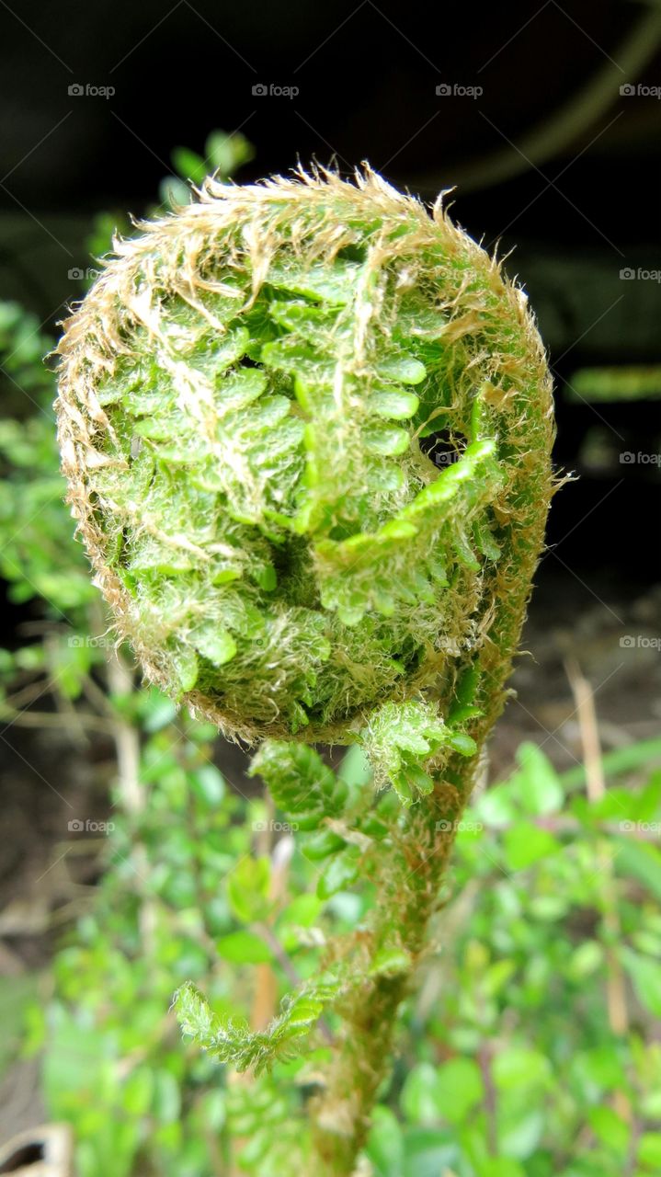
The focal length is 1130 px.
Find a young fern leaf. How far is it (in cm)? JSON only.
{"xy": [246, 1039], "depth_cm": 7.4}
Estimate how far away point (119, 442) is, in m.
0.069
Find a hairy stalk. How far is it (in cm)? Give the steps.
Position in the image: (416, 879)
Edges: (328, 1173), (540, 415)
Apparent size = √((540 - 328)² + (1173 - 415)²) = 787 px
Real size ≈ 5.9 cm
Depth = focal length · real size / apparent size = 1130 · 5.9 / 787 = 8.5 cm
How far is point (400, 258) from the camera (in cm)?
6.6
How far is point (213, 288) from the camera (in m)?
0.066
